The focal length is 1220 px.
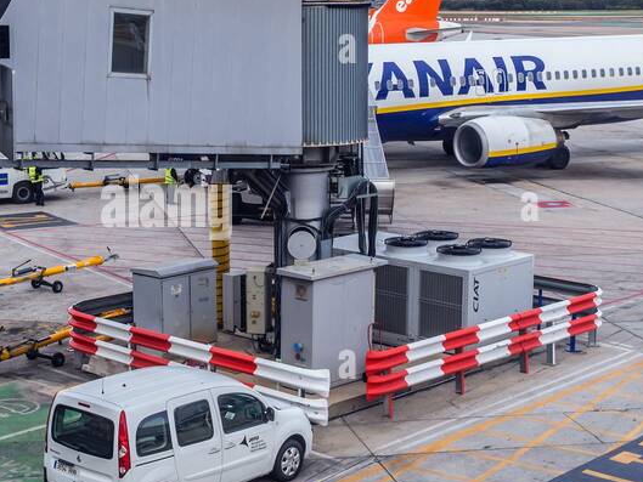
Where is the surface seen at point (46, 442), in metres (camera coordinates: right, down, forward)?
(-3.85, 2.84, 16.86)

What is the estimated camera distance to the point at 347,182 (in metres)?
25.4

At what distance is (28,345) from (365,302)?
7005 mm

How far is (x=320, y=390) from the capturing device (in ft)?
67.2

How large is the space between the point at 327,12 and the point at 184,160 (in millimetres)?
4212

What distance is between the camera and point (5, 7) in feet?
59.8

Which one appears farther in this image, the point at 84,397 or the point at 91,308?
the point at 91,308

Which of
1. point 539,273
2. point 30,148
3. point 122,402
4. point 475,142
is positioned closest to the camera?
point 122,402

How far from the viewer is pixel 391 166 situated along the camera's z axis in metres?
53.7

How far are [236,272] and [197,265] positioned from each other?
6.00 ft

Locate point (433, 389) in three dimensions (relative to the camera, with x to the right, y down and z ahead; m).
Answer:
(2.09, 2.81, 23.61)

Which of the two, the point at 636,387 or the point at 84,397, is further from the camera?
the point at 636,387

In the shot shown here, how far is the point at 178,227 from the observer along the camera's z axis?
41.1 m

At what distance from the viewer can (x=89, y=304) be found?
83.1ft

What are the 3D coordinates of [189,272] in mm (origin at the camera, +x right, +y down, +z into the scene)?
(-2670, 637, 24555)

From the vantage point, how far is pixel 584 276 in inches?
1315

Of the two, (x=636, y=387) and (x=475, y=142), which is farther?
(x=475, y=142)

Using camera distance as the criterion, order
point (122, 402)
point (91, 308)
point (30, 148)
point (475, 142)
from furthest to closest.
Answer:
point (475, 142) → point (91, 308) → point (30, 148) → point (122, 402)

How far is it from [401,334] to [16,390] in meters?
7.92

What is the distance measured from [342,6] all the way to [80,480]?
38.6ft

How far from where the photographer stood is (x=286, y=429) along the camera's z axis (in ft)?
60.8

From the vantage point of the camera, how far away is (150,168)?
74.2 feet

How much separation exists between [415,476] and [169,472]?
436cm
